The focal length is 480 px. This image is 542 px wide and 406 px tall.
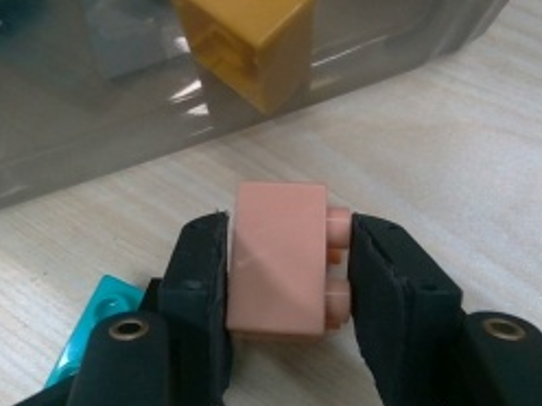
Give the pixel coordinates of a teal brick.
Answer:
[97,319]

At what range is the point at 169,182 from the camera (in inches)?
5.43

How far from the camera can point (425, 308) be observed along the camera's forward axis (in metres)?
0.070

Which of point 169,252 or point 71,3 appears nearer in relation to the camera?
point 169,252

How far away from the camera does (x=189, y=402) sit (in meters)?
0.074

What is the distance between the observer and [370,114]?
14.2 cm

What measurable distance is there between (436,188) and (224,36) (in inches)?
2.75

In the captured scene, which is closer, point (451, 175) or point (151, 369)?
point (151, 369)

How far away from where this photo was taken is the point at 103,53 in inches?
6.04

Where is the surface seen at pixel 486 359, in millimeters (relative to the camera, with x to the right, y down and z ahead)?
(28, 20, 62)

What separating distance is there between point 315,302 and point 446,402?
0.026m

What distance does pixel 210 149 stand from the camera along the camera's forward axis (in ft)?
0.462

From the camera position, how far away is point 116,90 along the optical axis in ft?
0.487

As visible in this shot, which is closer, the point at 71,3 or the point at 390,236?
the point at 390,236

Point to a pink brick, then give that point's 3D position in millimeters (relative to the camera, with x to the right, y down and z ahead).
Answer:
(283, 258), at (2, 10, 87)

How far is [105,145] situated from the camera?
0.142 meters

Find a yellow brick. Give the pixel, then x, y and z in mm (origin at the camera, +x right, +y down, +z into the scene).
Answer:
[245, 25], at (-6, -41, 110)

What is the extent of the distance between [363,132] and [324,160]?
0.048 ft

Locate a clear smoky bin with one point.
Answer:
[5,156]

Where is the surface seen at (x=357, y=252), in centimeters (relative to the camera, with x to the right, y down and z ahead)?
(1.6, 0.9, 9.1)

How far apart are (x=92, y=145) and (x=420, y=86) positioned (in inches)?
3.94
